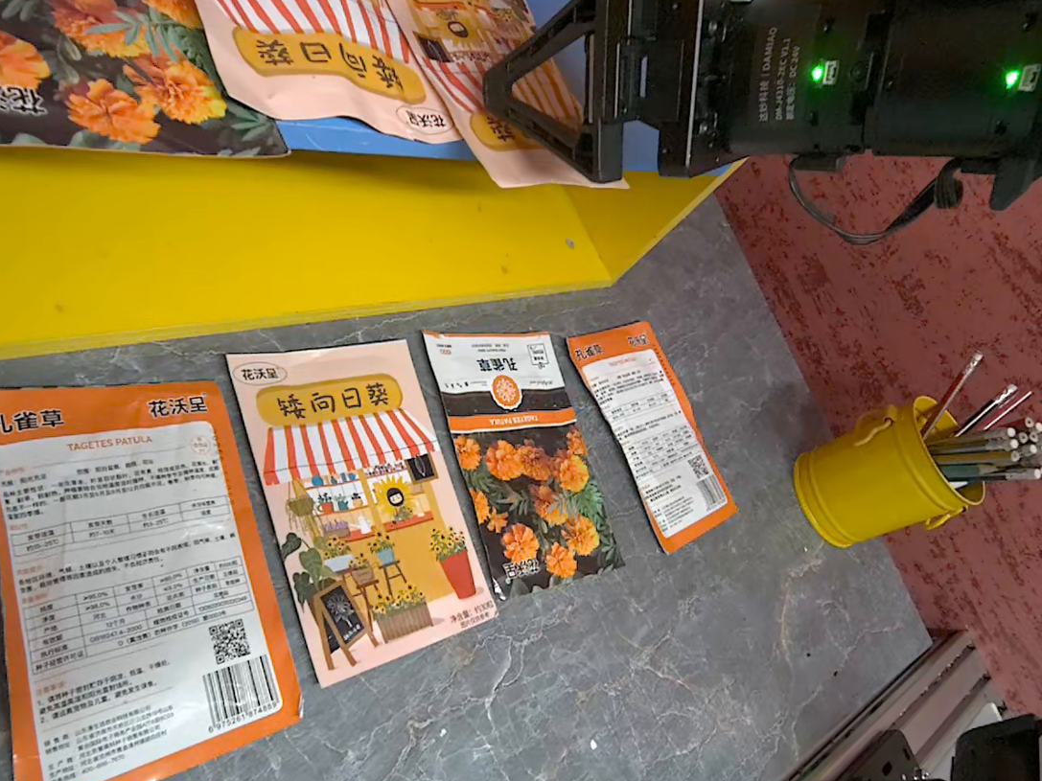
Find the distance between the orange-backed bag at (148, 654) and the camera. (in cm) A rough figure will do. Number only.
28
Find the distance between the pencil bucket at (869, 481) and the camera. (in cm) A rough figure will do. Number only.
55
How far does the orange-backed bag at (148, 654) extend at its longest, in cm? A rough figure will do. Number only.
17
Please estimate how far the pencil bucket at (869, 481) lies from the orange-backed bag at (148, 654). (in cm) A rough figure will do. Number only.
55
